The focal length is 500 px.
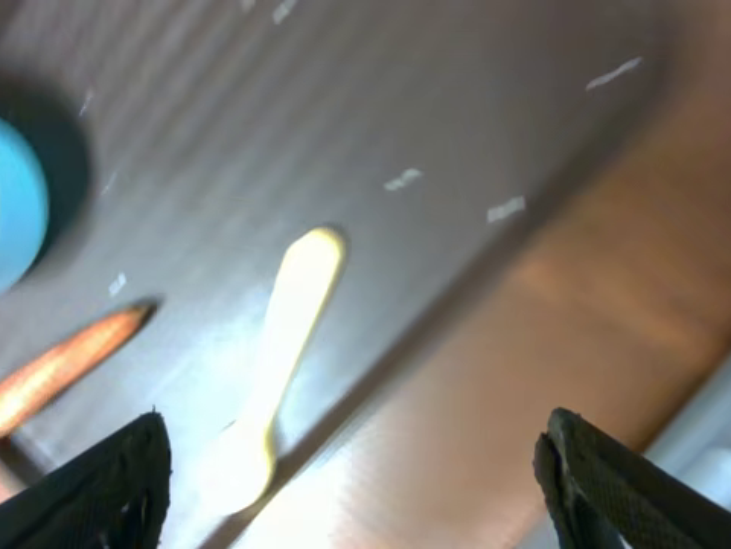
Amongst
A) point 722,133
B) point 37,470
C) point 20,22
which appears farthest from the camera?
point 37,470

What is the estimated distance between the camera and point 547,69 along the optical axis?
224mm

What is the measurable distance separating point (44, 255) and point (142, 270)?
63mm

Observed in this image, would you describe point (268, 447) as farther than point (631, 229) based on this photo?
Yes

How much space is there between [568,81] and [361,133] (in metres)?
0.10

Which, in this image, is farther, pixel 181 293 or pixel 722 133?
pixel 181 293

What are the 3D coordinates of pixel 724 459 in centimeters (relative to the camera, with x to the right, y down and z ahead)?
(14.8, 7.7, 20.9)

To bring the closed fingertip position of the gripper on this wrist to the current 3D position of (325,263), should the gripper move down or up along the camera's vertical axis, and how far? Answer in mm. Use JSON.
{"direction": "up", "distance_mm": 40}

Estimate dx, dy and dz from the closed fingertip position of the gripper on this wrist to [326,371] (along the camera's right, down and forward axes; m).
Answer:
(-0.016, 0.016, 0.160)

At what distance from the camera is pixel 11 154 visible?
9.93 inches

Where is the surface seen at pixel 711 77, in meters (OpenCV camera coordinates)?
(0.149, -0.085, 0.216)

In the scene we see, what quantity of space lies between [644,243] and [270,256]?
0.582ft

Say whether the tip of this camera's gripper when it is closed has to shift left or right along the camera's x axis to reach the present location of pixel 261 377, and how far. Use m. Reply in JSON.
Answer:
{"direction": "left", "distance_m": 0.052}

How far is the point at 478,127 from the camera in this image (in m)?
0.23

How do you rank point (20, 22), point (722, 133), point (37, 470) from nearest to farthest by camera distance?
point (722, 133) → point (20, 22) → point (37, 470)

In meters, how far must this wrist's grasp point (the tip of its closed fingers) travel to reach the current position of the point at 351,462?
0.18

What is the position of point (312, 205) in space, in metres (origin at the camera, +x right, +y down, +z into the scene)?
(-0.027, -0.035, 0.248)

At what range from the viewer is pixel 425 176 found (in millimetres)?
237

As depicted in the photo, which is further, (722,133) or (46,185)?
(46,185)

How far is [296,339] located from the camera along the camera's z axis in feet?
0.84

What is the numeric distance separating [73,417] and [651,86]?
34.6cm

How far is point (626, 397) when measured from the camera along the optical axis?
234 mm

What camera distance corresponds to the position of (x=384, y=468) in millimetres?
257

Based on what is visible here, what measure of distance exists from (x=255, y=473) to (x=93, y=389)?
0.11m

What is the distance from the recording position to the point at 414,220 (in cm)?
24.0

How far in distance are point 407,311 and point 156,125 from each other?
16.4cm

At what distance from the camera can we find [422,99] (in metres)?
0.23
